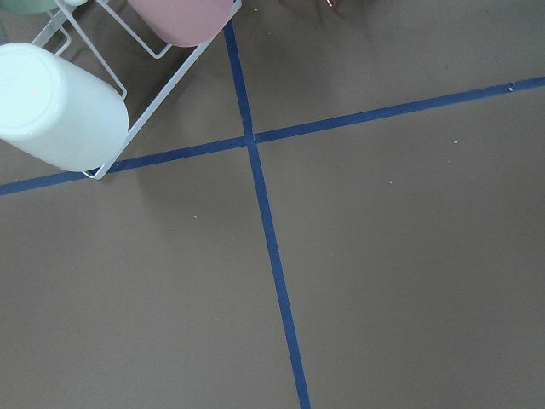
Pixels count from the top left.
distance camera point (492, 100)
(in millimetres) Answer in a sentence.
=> Along the camera's viewing axis, point (492, 100) is 393 millimetres out.
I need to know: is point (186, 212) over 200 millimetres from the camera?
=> yes
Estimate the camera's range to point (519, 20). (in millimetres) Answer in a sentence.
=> In camera coordinates, point (519, 20) has a depth of 397 millimetres.
